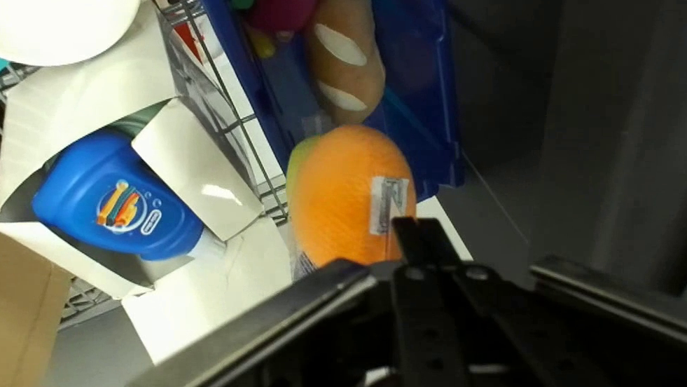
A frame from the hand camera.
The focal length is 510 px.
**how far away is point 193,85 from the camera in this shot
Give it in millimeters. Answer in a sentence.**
From the viewpoint of this photo, point 193,85 is 357 millimeters away.

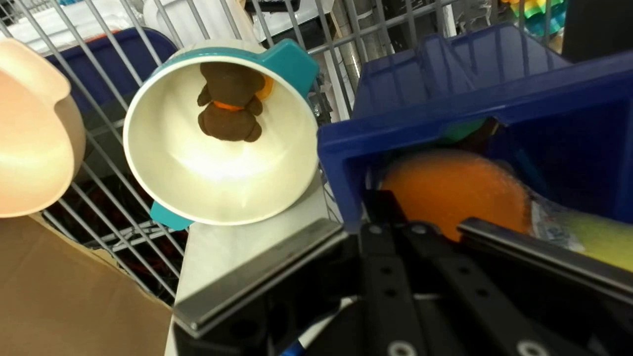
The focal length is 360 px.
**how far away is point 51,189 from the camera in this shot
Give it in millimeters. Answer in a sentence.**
From the viewpoint of this photo, point 51,189 is 253 millimeters away.

